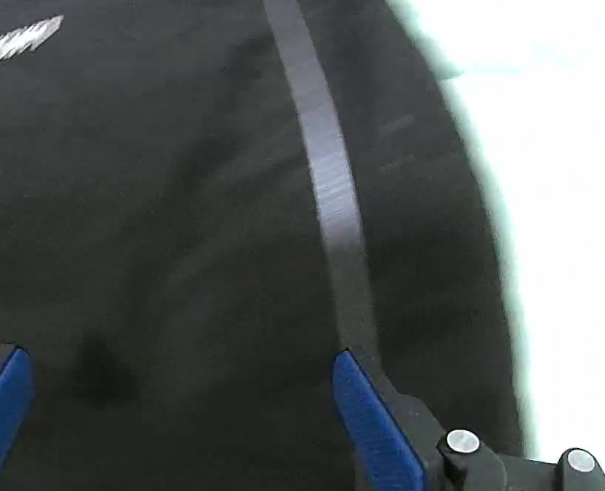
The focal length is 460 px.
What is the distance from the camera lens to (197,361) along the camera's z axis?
17.3cm

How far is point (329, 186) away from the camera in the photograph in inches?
7.91

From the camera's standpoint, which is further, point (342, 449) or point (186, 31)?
point (186, 31)

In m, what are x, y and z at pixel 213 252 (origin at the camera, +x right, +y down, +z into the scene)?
(-0.037, 0.003, 0.188)

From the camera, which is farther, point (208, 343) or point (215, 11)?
point (215, 11)

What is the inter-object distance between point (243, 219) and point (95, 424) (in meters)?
0.107

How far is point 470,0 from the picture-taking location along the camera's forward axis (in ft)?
0.933

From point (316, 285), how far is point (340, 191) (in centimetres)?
4.4

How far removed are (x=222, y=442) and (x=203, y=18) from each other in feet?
0.714

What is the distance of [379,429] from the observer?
9.4cm

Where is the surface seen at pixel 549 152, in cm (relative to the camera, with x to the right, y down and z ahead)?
(15.3, -5.2, 24.4)

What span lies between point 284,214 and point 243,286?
1.42 inches

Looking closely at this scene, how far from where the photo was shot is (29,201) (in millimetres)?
182

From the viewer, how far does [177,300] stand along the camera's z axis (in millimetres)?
181

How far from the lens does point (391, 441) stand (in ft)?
0.286

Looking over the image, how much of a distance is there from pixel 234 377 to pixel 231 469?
3.7 cm

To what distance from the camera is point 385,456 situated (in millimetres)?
90

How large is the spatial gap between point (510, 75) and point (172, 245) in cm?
23.6

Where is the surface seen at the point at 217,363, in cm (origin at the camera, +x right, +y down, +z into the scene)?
(-3.2, 4.7, 17.3)

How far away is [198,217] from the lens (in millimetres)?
193

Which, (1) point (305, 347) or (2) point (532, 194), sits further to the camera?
(2) point (532, 194)

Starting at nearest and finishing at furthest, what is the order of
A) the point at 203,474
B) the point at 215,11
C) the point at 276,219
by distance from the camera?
the point at 203,474, the point at 276,219, the point at 215,11

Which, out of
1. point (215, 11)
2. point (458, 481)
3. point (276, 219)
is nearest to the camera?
point (458, 481)
